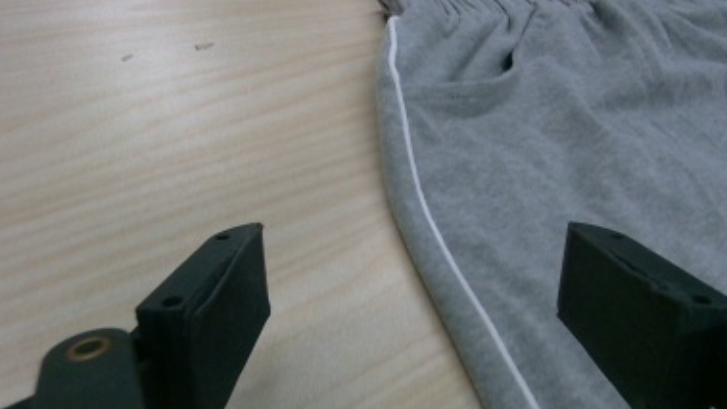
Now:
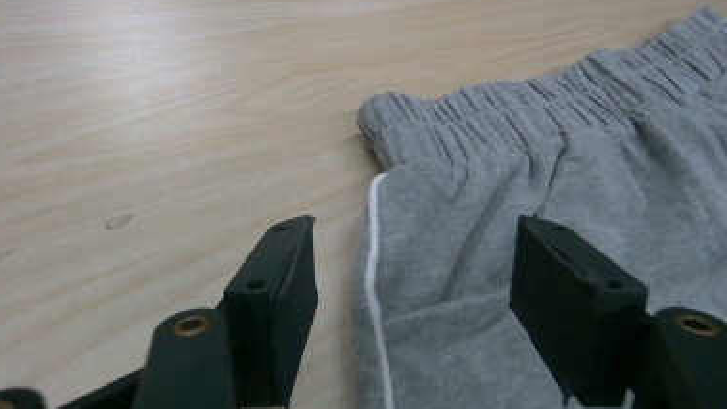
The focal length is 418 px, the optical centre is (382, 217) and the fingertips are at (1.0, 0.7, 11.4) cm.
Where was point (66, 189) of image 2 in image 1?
[164, 25]
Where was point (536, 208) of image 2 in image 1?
[512, 44]
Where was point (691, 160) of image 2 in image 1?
[638, 30]
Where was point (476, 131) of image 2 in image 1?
[467, 1]
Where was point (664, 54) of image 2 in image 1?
out of view
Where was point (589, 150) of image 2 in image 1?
[554, 13]
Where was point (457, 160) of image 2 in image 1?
[452, 13]
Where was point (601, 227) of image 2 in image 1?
[566, 72]
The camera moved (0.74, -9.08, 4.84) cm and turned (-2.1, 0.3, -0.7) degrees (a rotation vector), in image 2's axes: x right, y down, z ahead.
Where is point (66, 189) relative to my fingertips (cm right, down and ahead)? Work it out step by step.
In image 1: (164, 25)
Lens distortion: small
Without the rotation = (164, 25) rotated by (2.1, -0.3, 0.7) degrees = (160, 3)
Parallax in y = 3 - 189 = -186 px
Pixels from centre = 3 - 217 = -214 px
Depth = (focal length * move down - pixels from centre * move ahead) / parallax = (418 * (-9.08) - (-214) * 4.84) / (-186) = (-3795.44 - (-1035.76)) / (-186) = -2759.68 / (-186) = 14.8 cm
Right of the camera = (x - centre x) * depth / focal length = (66 - 382) * 14.8 / 418 = -11.2 cm
Down from the camera = (y - centre y) * depth / focal length = (189 - 217) * 14.8 / 418 = -1.0 cm
Offset = (right, down, depth) - fingertips = (-11.2, -1.0, 14.8) - (1.0, 0.7, 11.4) = (-12.2, -1.7, 3.4) cm
Would the fingertips close on that exact spot? no
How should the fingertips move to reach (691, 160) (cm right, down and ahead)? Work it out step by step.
In image 1: (638, 30)
Lens distortion: small
Without the rotation = (638, 30) rotated by (2.1, -0.3, 0.7) degrees = (642, 15)
Parallax in y = 15 - 160 = -145 px
Pixels from centre = 15 - 217 = -202 px
Depth = (focal length * move down - pixels from centre * move ahead) / parallax = (418 * (-9.08) - (-202) * 4.84) / (-145) = (-3795.44 - (-977.68)) / (-145) = -2817.76 / (-145) = 19.4 cm
Right of the camera: about 14.5 cm
Down from the camera: about -2.7 cm
Offset = (right, down, depth) - fingertips = (14.5, -2.7, 19.4) - (1.0, 0.7, 11.4) = (13.5, -3.4, 8.0) cm
Would the fingertips close on that exact spot? no
